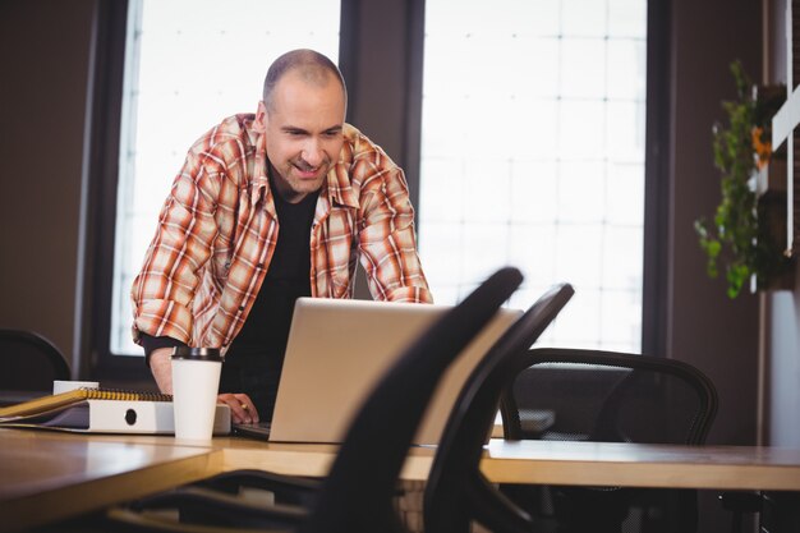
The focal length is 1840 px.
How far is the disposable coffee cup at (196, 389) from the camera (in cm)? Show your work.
Edge pixels: (196, 347), (196, 443)
Real size ≈ 14.7 cm
Size in pixels = 443 − 347 = 96 px
Distance = focal length × real size / size in pixels = 1840 × 14.7 / 96 = 281.8 cm
